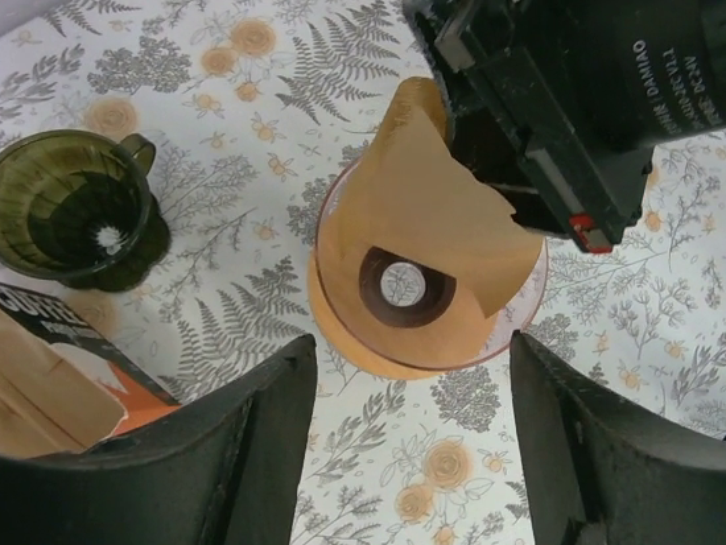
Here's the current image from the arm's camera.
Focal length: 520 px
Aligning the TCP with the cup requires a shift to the left.
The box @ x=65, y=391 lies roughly 0.24 meters from the fingertips.
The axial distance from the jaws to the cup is 0.21 meters.
